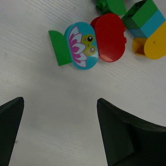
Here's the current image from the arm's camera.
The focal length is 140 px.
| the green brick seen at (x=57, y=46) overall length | 4.4 cm |
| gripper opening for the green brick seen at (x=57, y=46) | 1.8 cm |
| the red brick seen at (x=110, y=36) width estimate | 3.7 cm |
